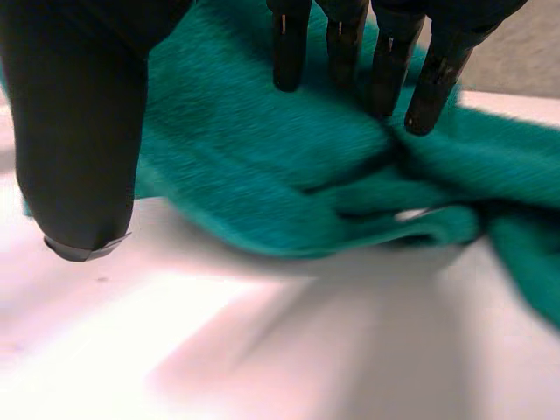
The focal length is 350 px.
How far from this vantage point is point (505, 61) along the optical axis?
0.580 metres

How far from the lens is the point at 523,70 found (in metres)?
0.570

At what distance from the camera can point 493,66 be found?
59.3 centimetres

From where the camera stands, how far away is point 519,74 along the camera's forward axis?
576mm
